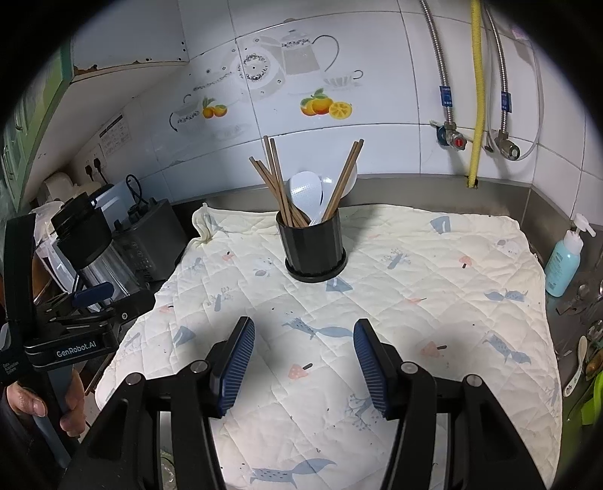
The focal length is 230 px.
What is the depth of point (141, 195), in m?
0.598
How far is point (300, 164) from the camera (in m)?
0.470
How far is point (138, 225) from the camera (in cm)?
41.2
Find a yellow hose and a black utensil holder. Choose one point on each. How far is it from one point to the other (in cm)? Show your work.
Yellow hose: at (478, 123), depth: about 29.3 cm
Black utensil holder: at (315, 250), depth: about 36.0 cm
Difference across the image: about 41.1 cm
Depth difference = 36.0 - 29.3 = 6.7 cm
Distance = sqrt(difference across the image^2 + depth difference^2) = sqrt(41.1^2 + 6.7^2) = 41.6 cm
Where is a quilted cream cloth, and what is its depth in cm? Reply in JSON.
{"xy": [451, 290], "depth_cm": 31.8}
